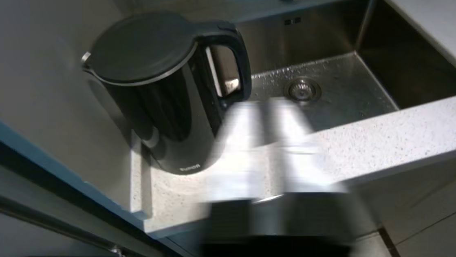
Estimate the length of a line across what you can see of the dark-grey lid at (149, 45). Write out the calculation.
True size ≈ 12.8 cm
Endpoints: (87, 61), (194, 35)
Size in the image = √((194 - 87)² + (61 - 35)²) = 110 px
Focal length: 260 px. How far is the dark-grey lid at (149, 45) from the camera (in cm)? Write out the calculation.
Distance = focal length · true size / size in the image = 260 · 12.8 / 110 = 30.3 cm
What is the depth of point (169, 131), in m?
0.364
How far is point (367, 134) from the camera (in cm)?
46.6
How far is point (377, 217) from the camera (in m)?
0.870
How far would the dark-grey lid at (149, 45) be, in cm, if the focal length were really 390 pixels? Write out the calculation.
Distance = focal length · true size / size in the image = 390 · 12.8 / 110 = 45.4 cm
